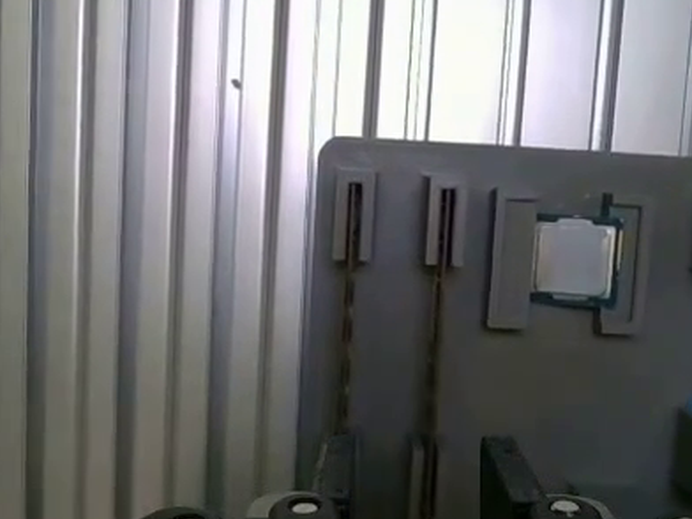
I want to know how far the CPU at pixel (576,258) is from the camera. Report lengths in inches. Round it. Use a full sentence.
Along the camera's viewing axis, the CPU at pixel (576,258) is 11 inches out.
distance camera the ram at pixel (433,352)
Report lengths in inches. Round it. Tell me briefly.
The depth of the ram at pixel (433,352) is 11 inches.
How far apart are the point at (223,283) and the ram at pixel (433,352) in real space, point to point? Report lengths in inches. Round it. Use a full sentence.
In the real scene, the point at (223,283) and the ram at pixel (433,352) are separated by 4 inches, point to point.
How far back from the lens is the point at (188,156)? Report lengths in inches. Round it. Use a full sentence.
In camera coordinates, the point at (188,156) has a depth of 12 inches.
